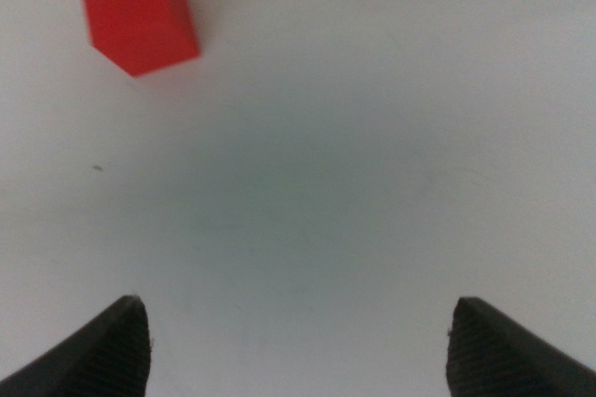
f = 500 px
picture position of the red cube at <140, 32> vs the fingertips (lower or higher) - Higher.
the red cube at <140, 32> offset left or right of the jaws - Left: 0.083 m.
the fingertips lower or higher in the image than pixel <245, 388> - Higher.
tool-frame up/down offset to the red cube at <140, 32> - Up: 0.063 m.
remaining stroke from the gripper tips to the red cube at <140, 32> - 0.205 m.
